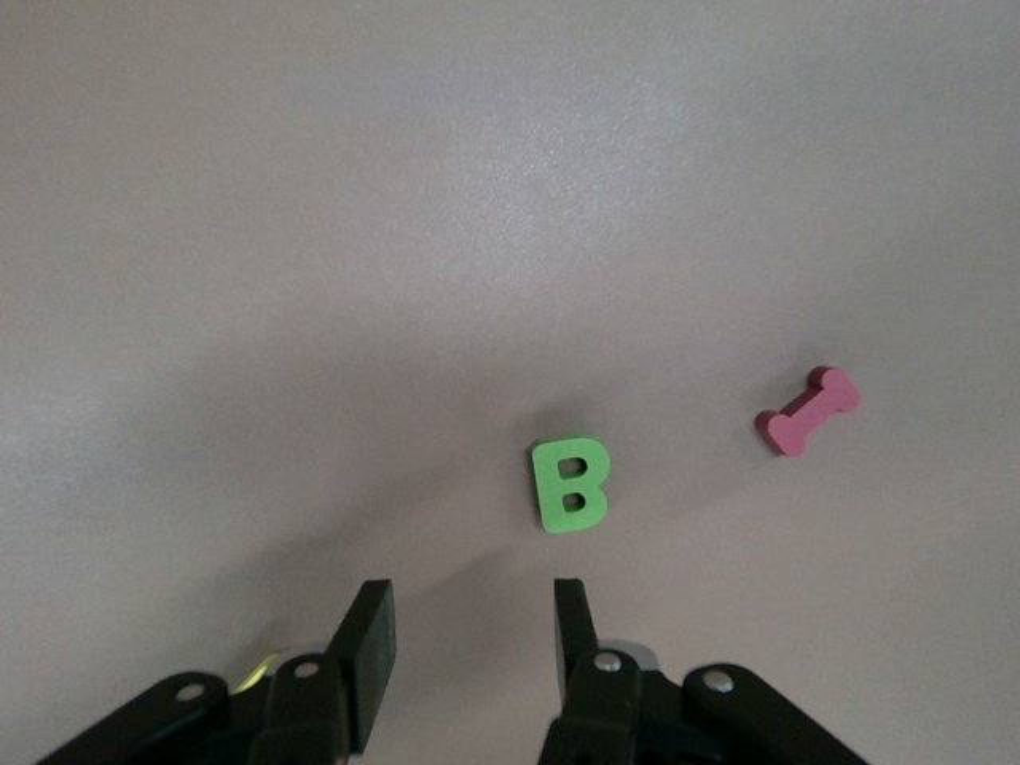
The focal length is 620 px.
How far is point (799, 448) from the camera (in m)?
0.20
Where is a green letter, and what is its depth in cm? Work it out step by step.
Position in the image: (571, 466)
Edges: (567, 439), (580, 529)
Apparent size = √((580 - 567)² + (529 - 439)²) = 91 px
Physical size ≈ 3.1 cm
Distance from the camera = focal length × physical size / apparent size = 620 × 3.1 / 91 = 21.1 cm
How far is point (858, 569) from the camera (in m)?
0.22
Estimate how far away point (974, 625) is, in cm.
22.7
